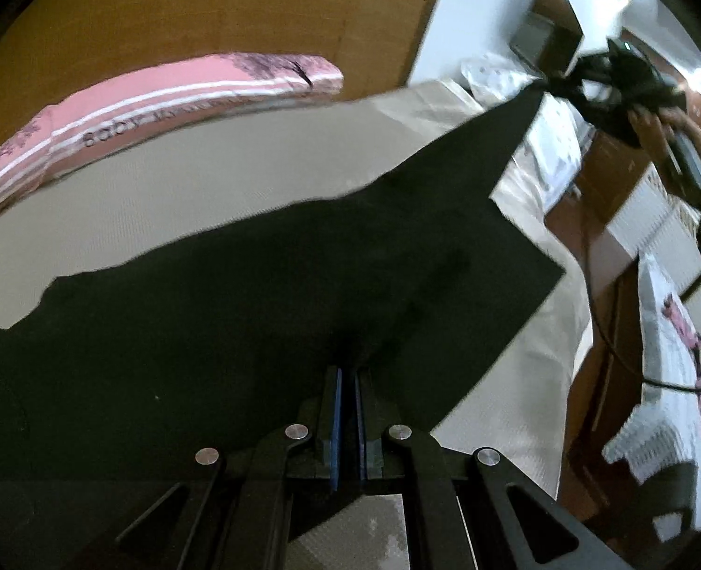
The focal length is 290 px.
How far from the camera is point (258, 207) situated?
0.898ft

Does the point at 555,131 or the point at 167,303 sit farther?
the point at 555,131

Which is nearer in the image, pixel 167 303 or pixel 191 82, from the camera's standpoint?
pixel 167 303

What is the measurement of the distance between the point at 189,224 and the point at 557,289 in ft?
1.421

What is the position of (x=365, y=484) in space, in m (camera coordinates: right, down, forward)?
(0.004, 0.050, 0.060)

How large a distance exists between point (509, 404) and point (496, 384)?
0.021 metres

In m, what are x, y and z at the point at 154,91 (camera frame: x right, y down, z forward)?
(-0.285, -0.293, 0.282)

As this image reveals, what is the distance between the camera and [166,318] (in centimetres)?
15.6

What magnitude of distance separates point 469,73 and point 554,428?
1188mm

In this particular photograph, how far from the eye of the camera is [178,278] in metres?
0.176

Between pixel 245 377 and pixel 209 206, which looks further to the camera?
pixel 209 206

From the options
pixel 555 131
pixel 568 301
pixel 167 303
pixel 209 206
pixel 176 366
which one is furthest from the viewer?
pixel 555 131

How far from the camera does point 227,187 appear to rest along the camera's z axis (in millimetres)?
283

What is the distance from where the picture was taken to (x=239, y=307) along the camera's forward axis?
0.173m

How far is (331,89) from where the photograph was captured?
0.496m

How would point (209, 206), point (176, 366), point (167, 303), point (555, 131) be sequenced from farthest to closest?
1. point (555, 131)
2. point (209, 206)
3. point (167, 303)
4. point (176, 366)

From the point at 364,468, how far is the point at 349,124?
0.538m

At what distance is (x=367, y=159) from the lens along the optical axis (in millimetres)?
398

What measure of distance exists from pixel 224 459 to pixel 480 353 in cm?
20.3

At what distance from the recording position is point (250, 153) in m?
0.337

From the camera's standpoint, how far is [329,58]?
567mm

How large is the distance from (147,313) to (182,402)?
6.5 cm

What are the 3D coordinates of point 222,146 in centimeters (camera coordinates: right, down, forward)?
(-17.3, -19.1, 33.7)
